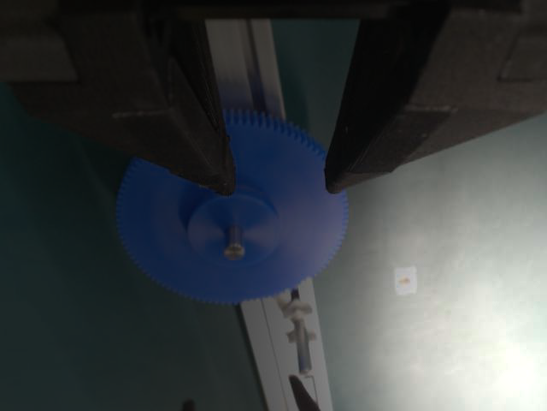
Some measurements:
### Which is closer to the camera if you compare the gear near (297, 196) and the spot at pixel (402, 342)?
the gear near (297, 196)

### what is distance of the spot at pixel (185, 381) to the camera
0.533 meters

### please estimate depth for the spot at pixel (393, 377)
0.554 meters

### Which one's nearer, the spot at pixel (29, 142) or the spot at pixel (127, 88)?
the spot at pixel (127, 88)

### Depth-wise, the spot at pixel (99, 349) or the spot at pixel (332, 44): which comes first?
the spot at pixel (332, 44)

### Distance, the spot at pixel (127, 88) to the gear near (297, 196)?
0.273 meters

